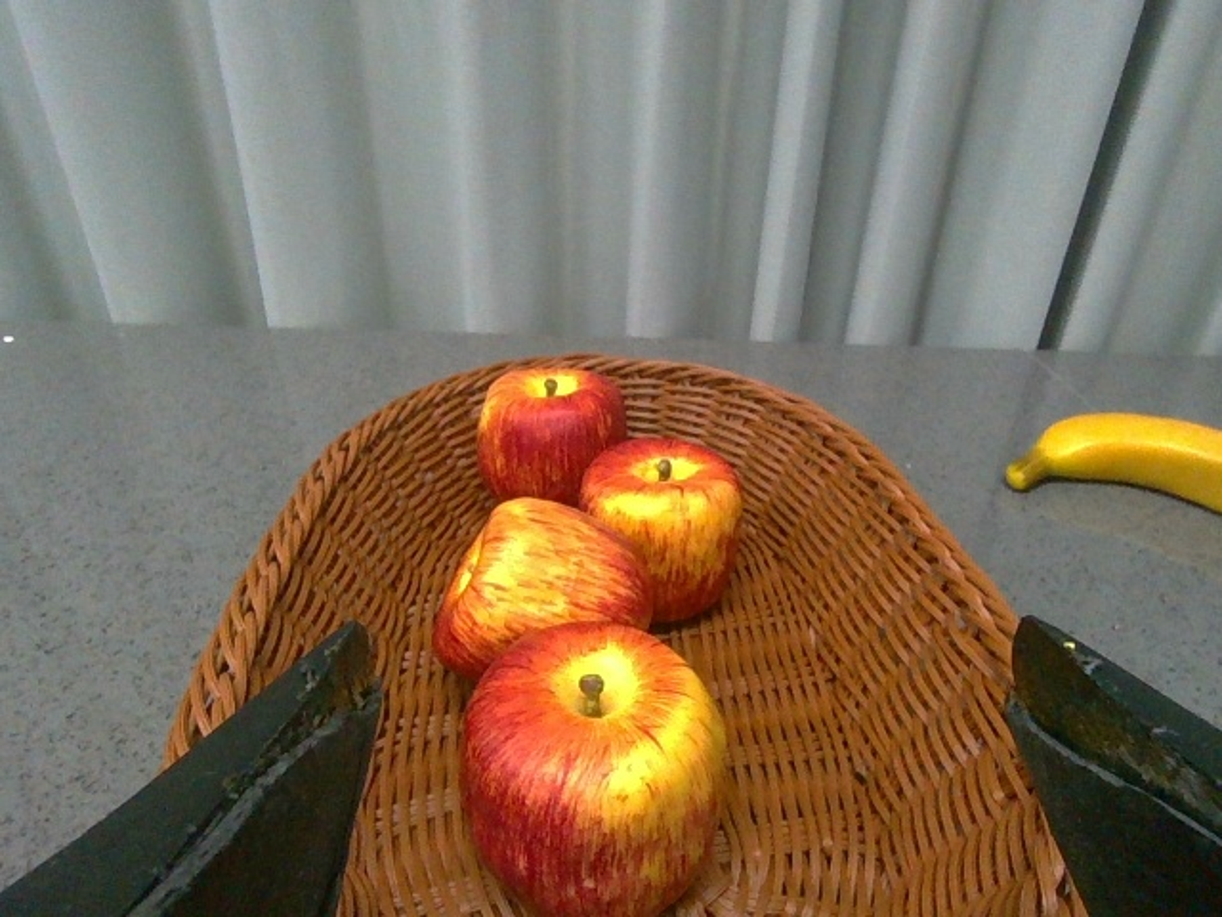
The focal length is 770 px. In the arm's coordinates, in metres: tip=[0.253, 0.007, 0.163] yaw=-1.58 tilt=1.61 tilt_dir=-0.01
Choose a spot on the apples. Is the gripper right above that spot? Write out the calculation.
Apples: pixel (594, 767)
Where the gripper would land: below the picture
Gap right in the picture ≈ -0.009 m
Gap up in the picture ≈ 0.044 m
Picture right, in the arm's axes = (cos(yaw), sin(yaw)) = (cos(-1.58), sin(-1.58)) = (-0.009, -1.000)
Picture up, in the arm's axes = (-sin(yaw), cos(yaw)) = (1.000, -0.009)
Move = gap right · picture right + gap up · picture up = -0.009 · (-0.009, -1.000) + 0.044 · (1.000, -0.009) = (0.044, 0.009) m
Goal = tip + move = (0.253, 0.007) + (0.044, 0.009) = (0.297, 0.016) m
Distance to move = √(0.044² + 0.009²) = 0.045 m
Lined up (within 0.02 m)? 0.045 ≥ 0.02, so no
